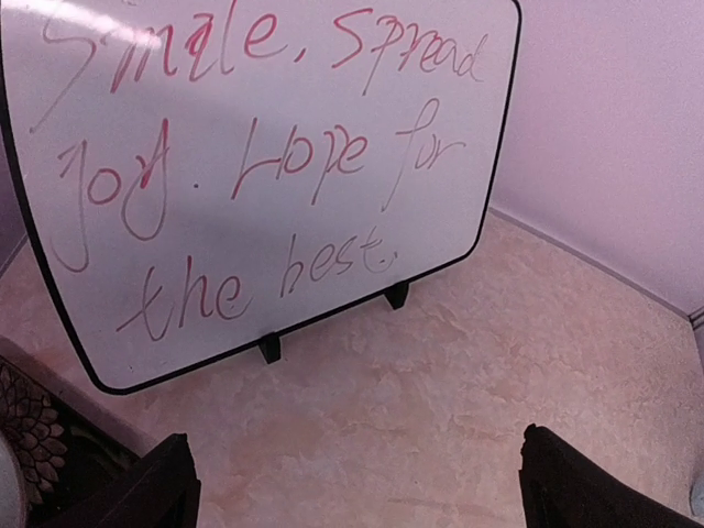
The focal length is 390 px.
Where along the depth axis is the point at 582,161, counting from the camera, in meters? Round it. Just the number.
0.48

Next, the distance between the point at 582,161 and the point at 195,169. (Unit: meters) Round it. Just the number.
0.51

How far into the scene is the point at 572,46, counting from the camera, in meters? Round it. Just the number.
0.37

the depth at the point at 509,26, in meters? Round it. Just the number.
0.30

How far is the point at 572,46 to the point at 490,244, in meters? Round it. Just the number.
0.29

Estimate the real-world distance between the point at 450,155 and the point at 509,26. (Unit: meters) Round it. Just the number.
0.14

